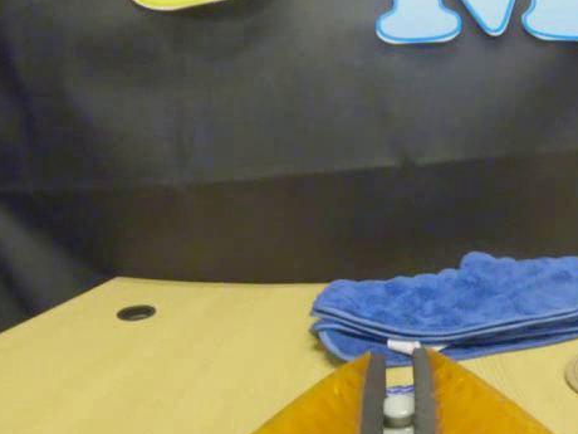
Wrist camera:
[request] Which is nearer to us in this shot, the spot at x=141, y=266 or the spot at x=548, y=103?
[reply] the spot at x=548, y=103
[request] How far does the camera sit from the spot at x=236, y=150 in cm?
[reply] around 56.5 cm
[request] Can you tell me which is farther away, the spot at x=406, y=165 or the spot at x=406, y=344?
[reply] the spot at x=406, y=165
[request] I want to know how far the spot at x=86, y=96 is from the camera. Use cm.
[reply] around 58.1 cm
